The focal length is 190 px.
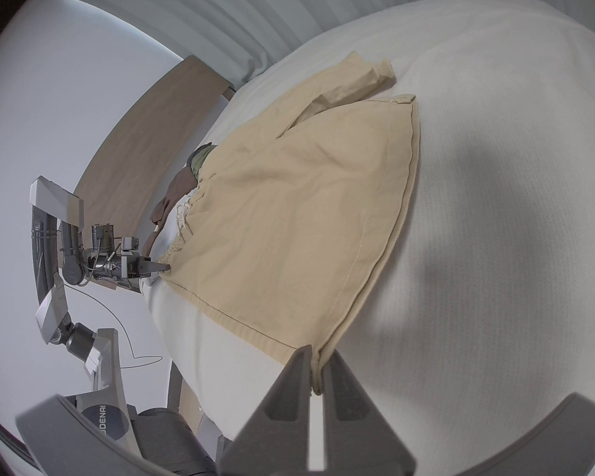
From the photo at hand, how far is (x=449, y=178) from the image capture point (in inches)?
3.93

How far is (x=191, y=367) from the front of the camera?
0.218 meters

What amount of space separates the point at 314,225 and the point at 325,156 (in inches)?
2.63

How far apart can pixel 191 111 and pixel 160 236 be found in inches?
38.96

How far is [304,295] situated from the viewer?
0.133 m

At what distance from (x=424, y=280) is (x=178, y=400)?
1651 millimetres

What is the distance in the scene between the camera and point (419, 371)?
0.074m

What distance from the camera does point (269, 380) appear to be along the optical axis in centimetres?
13.2

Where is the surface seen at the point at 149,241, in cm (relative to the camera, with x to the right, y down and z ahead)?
(-49.5, 0.6, 54.3)

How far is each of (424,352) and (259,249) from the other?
0.162 m

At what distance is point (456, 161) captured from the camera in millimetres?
99

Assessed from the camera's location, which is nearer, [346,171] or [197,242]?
[346,171]

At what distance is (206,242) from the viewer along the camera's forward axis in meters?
0.277

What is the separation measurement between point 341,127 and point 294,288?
0.485 feet

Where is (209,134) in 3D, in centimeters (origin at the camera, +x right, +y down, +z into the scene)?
(-48.1, -56.1, 90.8)

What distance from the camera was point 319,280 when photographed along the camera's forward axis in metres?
0.129

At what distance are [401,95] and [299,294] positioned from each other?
0.717 feet

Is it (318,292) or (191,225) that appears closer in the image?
(318,292)

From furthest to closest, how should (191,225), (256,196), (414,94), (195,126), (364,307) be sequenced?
(195,126) → (191,225) → (256,196) → (414,94) → (364,307)

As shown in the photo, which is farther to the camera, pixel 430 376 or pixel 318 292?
pixel 318 292

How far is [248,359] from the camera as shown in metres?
0.154

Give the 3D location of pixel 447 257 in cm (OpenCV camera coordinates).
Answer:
(8.5, 1.0, 8.8)

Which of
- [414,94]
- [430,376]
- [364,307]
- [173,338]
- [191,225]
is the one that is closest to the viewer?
[430,376]
